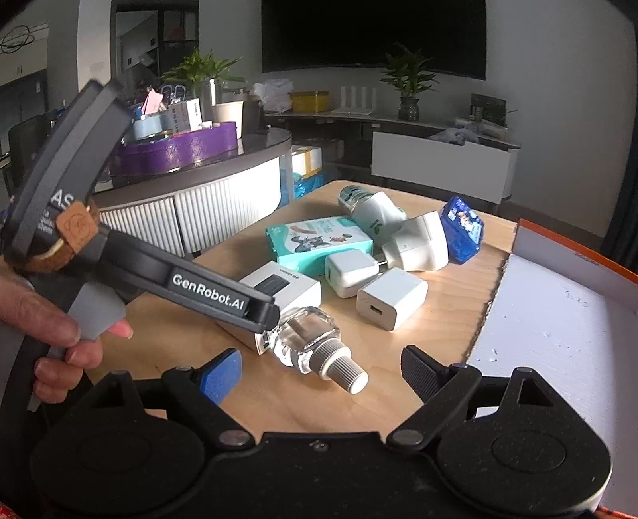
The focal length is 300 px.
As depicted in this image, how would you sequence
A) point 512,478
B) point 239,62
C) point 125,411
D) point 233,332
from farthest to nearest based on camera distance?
point 239,62 → point 233,332 → point 125,411 → point 512,478

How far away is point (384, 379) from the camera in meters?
0.197

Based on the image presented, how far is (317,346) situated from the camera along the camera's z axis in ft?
0.622

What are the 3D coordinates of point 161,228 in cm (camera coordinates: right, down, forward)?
(-33.8, -11.0, 55.9)

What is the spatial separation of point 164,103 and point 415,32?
4.162 ft

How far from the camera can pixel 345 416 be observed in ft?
0.575

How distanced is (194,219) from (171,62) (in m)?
3.841

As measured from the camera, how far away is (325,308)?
0.857 ft

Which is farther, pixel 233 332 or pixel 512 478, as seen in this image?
pixel 233 332

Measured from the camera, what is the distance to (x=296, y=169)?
4.157 ft

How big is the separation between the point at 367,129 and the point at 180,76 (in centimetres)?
125.8

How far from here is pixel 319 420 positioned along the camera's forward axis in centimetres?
17.3

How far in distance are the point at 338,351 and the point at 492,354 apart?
0.422ft

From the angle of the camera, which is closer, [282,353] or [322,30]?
[282,353]

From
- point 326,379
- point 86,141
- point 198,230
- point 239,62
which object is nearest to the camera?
point 86,141

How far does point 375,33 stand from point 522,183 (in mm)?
1124

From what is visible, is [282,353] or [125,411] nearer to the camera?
[125,411]

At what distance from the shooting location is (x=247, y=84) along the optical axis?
1701mm

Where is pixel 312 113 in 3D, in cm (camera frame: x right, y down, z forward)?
(-4.6, -89.4, 141.6)

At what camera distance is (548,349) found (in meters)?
0.201

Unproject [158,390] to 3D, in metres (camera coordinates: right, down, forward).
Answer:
(-0.052, 0.035, 0.080)

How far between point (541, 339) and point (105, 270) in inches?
12.52

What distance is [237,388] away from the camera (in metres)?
0.192
